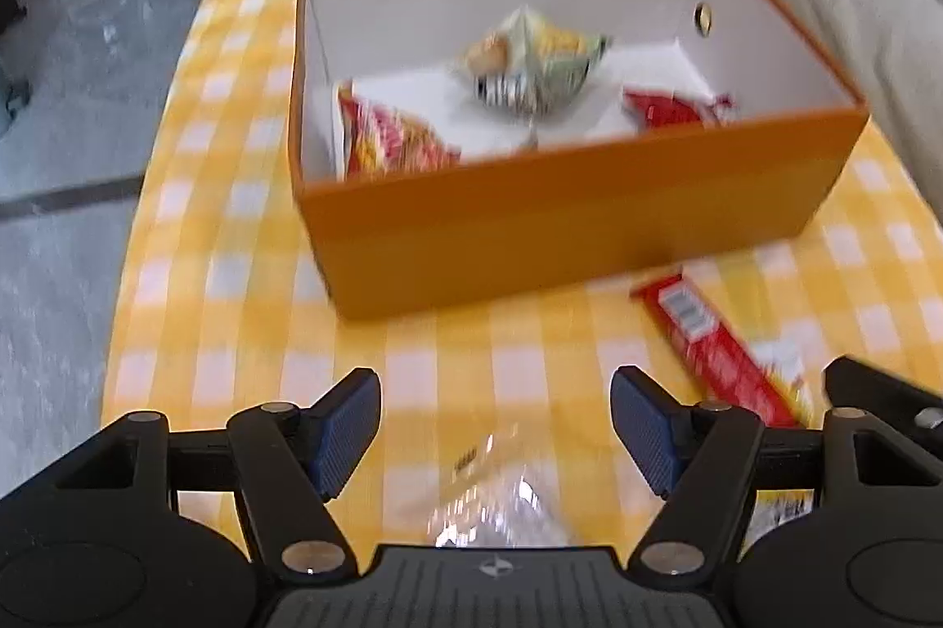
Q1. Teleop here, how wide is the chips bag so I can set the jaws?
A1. 0.075 meters

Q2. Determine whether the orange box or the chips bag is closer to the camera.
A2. the orange box

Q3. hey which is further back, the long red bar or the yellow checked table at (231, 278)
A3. the yellow checked table

